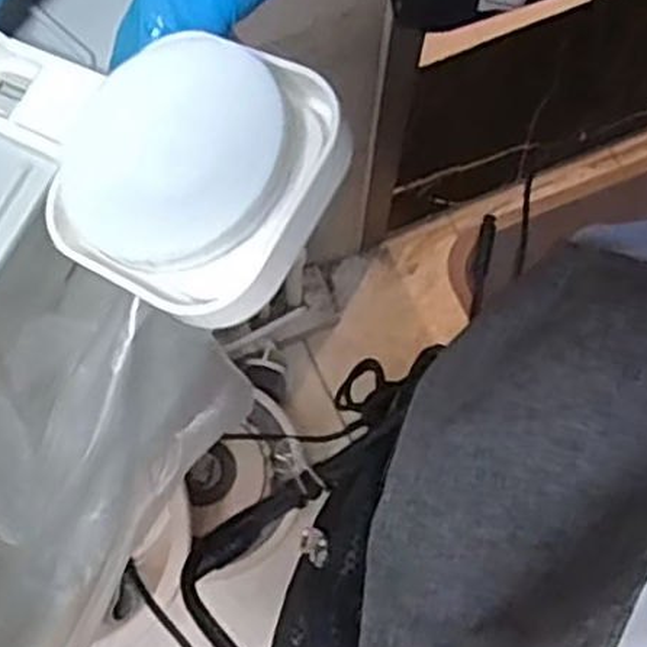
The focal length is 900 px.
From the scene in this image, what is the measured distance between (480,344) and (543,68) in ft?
4.300

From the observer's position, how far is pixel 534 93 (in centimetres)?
158.7

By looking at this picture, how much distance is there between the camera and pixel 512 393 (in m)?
0.309

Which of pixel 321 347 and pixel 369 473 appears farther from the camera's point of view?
pixel 321 347

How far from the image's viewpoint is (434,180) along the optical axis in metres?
1.434

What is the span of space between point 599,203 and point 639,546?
132.2cm

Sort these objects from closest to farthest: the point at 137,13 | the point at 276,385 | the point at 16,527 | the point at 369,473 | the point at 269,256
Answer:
1. the point at 269,256
2. the point at 137,13
3. the point at 16,527
4. the point at 369,473
5. the point at 276,385

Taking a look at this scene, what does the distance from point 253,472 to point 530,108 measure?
86.9 centimetres

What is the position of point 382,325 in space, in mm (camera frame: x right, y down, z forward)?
(92, 3, 1416)

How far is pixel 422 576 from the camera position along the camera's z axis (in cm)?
33.1

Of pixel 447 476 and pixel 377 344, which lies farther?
pixel 377 344

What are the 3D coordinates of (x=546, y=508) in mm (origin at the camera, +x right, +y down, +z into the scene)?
(71, 59, 289)

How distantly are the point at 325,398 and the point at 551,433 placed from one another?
3.593 feet

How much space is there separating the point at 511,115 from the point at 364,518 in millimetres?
1347

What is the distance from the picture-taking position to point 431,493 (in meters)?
0.333

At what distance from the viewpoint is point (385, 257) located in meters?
1.430

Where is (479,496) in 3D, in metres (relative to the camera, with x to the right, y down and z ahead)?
(0.054, 0.060, 0.315)

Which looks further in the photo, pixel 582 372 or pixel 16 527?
pixel 582 372

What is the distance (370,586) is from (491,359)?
9.9 centimetres

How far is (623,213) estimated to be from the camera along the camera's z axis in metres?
1.510

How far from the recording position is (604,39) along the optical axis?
58.66 inches

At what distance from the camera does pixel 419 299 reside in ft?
4.692

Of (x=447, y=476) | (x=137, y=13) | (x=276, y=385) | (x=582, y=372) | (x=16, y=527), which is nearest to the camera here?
(x=137, y=13)
